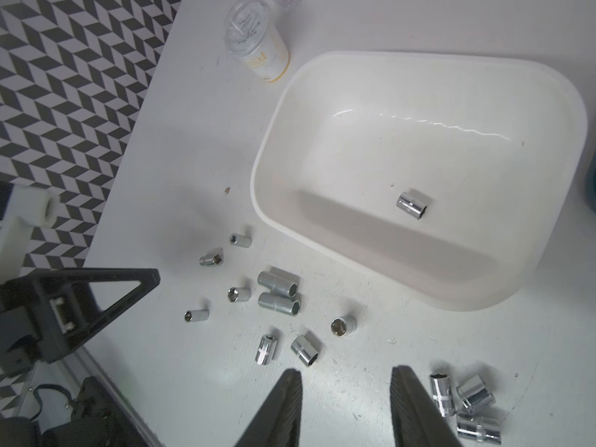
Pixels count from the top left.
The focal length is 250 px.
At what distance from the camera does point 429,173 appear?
22.4 cm.
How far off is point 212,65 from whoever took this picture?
44.3 cm.
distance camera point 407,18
26.8 cm.
